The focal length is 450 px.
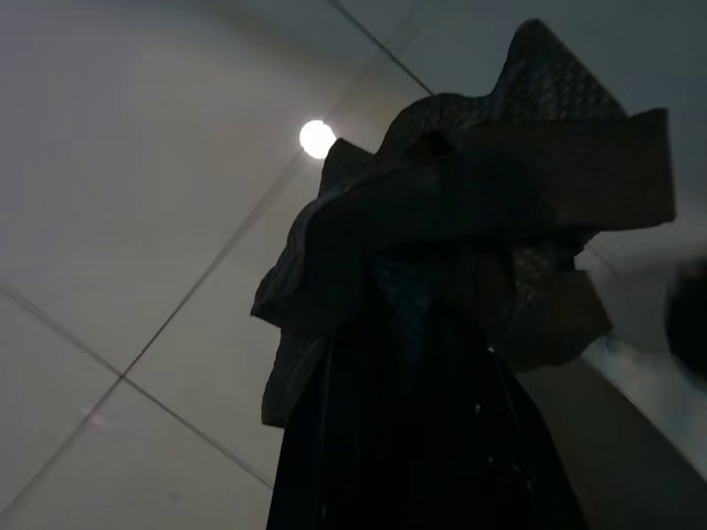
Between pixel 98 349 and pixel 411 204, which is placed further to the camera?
pixel 98 349

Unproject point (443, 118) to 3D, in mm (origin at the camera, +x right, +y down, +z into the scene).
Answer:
(20, -36, 111)

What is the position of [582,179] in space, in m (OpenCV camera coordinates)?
(0.043, -0.017, 0.089)

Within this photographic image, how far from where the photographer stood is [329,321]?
10.9 centimetres

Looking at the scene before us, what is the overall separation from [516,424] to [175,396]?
2.180ft

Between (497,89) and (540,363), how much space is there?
0.072m

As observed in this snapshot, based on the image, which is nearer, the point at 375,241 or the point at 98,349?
the point at 375,241

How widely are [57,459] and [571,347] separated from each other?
30.41 inches

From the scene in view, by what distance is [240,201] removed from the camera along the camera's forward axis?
62.0 centimetres

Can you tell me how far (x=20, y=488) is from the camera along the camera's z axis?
25.49 inches

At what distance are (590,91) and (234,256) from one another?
1.894 feet

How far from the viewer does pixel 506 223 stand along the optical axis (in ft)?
0.298

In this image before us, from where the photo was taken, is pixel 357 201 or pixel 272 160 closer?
pixel 357 201

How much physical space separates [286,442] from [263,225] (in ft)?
1.864

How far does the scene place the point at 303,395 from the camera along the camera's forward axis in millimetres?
88

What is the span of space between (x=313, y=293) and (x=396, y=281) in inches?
0.74

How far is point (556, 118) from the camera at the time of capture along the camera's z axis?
0.099m

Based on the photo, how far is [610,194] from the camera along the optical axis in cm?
8.8

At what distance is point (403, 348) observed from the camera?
0.097 meters

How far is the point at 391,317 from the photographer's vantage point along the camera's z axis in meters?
0.099

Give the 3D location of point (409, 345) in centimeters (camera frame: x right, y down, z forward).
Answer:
(1.0, 1.7, 9.8)
